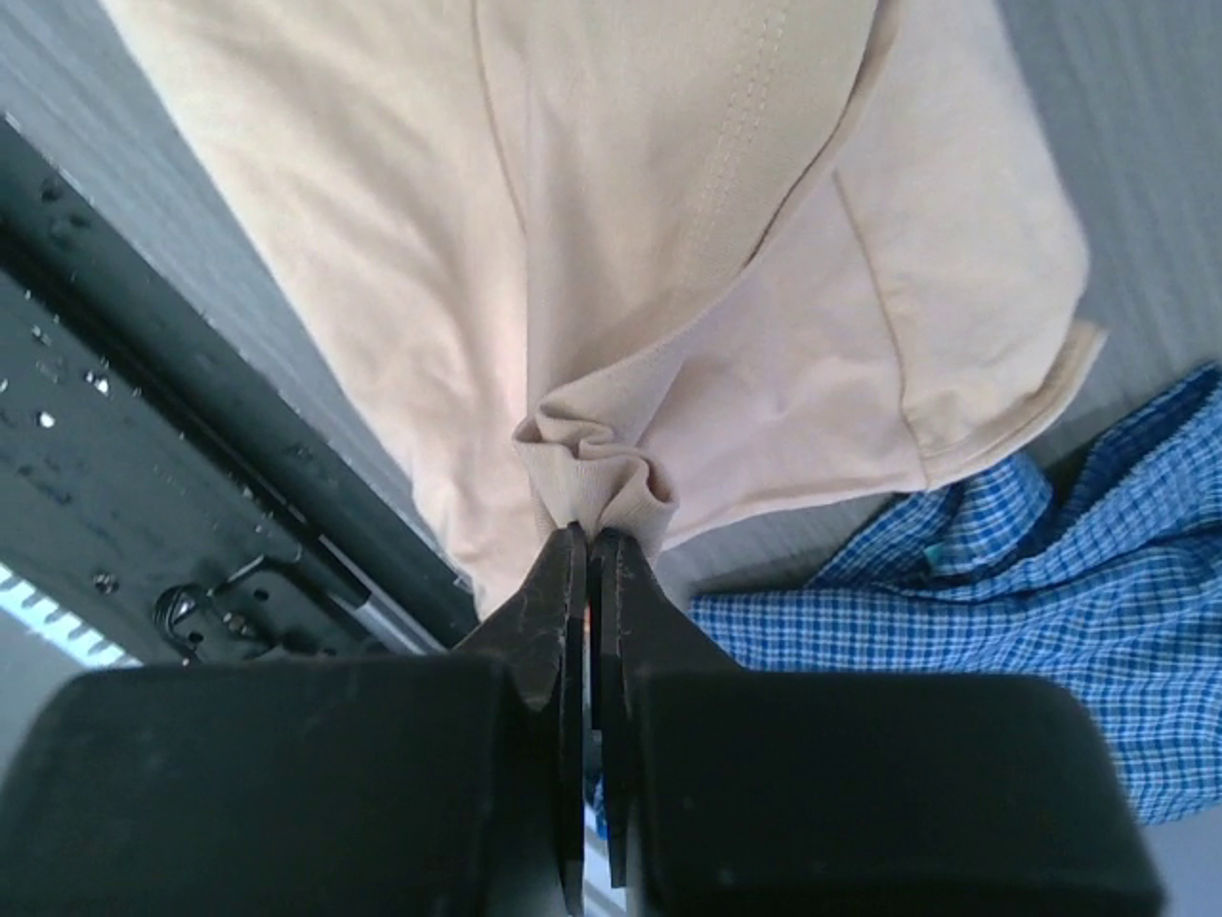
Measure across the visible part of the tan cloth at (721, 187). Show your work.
True span ≈ 24.5 cm
Endpoints: (295, 306), (1027, 102)
Span in the image = √((1027 - 295)² + (306 - 102)²) = 760 px
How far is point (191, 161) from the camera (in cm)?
23.8
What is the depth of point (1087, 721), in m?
0.03
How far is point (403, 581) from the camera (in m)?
0.34
